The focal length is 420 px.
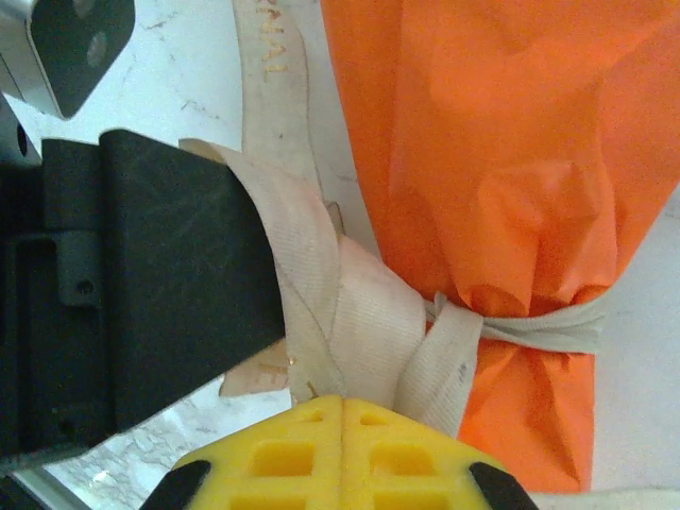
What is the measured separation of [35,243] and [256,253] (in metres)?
0.041

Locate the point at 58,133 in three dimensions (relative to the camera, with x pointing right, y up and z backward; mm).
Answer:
(-167, 75, -247)

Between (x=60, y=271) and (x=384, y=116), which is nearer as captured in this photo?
(x=60, y=271)

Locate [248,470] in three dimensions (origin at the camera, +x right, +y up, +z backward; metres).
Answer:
(-0.014, -0.033, -0.065)

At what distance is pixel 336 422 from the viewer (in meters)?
0.077

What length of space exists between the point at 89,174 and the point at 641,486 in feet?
0.598

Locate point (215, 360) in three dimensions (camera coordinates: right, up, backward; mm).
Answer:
(-24, -20, -81)

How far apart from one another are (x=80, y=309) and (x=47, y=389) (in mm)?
15

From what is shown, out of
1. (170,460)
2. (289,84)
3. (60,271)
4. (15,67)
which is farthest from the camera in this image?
(170,460)

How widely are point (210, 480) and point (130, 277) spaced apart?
0.039 metres

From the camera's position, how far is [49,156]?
82 mm

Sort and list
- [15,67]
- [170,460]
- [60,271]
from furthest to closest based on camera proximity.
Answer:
[170,460], [15,67], [60,271]

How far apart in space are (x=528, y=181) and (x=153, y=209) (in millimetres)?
76

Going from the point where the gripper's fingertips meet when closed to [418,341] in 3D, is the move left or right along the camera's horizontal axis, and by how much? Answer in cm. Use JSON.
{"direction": "right", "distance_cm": 1.8}

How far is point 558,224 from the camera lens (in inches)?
3.61

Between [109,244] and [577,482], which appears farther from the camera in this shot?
[577,482]

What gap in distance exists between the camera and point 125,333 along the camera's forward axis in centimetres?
7.6

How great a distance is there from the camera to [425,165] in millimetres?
97

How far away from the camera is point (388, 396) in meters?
0.098

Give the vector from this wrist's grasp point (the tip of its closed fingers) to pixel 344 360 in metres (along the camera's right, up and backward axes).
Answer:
(0.001, 0.012, -0.003)

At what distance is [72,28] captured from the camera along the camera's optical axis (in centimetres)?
10.4

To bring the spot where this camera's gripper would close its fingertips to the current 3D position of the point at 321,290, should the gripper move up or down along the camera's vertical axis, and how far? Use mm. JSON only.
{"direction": "up", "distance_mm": 29}

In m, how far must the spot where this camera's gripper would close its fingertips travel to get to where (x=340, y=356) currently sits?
0.014

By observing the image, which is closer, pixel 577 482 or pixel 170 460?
pixel 577 482

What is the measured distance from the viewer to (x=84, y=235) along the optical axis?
3.17 inches

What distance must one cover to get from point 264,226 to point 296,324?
0.022m

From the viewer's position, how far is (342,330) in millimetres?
97
